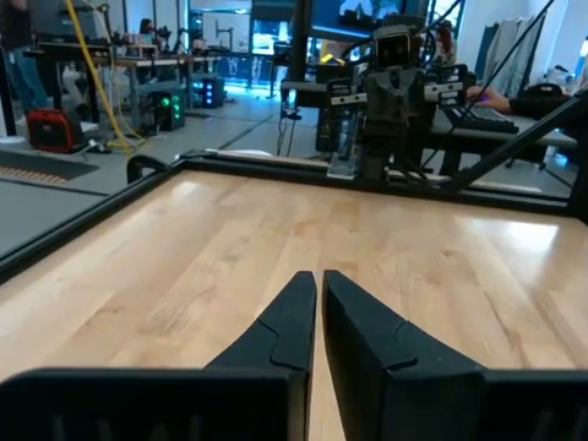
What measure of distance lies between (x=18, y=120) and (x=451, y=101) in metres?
4.477

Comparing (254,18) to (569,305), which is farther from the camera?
(254,18)

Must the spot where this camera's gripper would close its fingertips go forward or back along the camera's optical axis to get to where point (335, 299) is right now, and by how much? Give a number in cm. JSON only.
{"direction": "back", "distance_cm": 2.2}

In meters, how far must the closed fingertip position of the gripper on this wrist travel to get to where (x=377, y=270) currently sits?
0.356

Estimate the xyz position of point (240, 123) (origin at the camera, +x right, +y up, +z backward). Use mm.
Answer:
(-580, 1053, -4292)

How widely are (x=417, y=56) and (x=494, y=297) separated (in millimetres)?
325

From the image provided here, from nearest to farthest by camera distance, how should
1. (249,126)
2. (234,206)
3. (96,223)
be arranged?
(96,223) < (234,206) < (249,126)

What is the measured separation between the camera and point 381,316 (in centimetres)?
7.7

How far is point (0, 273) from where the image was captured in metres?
0.366

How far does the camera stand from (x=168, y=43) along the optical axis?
4.245 metres

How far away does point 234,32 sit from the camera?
14.457 ft

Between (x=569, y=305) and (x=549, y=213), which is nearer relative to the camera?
(x=569, y=305)

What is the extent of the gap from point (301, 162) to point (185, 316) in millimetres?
510

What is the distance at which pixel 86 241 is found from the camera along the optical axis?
45.2 centimetres

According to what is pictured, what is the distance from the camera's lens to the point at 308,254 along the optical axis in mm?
474

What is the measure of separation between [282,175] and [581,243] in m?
0.471

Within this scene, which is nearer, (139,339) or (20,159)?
(139,339)

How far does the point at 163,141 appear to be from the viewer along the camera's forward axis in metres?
3.468

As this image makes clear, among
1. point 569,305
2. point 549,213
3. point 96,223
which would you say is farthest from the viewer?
point 549,213

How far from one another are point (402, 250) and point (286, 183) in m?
0.281

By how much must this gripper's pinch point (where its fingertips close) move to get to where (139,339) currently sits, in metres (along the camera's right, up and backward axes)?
(-0.131, -0.076, -0.203)

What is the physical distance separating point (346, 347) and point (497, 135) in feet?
3.688

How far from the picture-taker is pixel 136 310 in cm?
34.7

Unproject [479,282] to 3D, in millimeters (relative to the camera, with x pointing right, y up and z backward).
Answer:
(206, -69, -445)

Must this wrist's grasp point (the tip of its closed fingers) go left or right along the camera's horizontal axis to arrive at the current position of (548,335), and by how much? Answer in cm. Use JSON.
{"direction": "right", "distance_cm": 22.5}

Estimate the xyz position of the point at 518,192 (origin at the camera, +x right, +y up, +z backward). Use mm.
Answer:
(407, 50, -729)

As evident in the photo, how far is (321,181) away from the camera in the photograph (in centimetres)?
71.6
